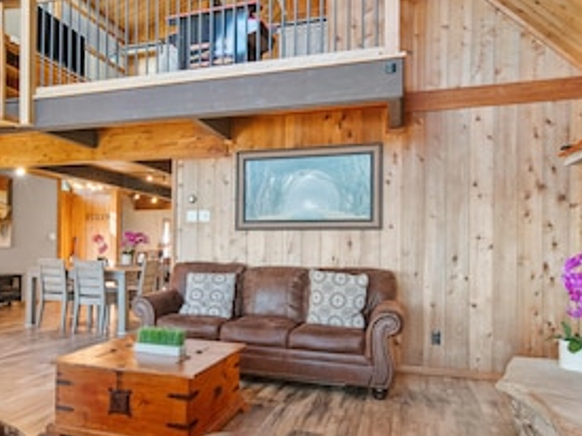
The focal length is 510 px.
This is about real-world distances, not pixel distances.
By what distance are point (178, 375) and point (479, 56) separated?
3.59 meters

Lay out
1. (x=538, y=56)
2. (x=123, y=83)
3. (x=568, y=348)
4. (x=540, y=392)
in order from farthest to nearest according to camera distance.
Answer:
(x=538, y=56)
(x=123, y=83)
(x=568, y=348)
(x=540, y=392)

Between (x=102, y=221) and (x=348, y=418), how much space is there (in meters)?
9.56

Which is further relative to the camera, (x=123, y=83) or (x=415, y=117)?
(x=415, y=117)

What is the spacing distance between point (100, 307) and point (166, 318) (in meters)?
1.76

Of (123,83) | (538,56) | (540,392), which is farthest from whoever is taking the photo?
(538,56)

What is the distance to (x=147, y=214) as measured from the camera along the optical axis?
1255 centimetres

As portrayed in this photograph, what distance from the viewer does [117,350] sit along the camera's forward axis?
111 inches

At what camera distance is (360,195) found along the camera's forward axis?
4592 mm

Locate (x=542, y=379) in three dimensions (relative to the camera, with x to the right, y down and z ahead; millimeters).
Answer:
(1224, 823, 2683)

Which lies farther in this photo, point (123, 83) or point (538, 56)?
point (538, 56)

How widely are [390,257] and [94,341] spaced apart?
3127mm

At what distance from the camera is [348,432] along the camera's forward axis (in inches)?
113

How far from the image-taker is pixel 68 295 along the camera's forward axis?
5.57m

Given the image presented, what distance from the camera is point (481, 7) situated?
450 centimetres

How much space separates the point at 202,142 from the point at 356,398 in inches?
109

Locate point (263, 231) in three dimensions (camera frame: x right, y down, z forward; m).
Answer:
(-0.31, 0.15, 4.81)

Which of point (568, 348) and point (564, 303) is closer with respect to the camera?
point (568, 348)

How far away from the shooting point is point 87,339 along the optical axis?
5.18 m

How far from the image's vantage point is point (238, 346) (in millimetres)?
3136

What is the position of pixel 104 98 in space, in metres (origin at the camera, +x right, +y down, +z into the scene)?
(-1.43, -0.89, 3.72)

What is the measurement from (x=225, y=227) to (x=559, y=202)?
2.81 metres

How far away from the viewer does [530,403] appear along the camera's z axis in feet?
7.97
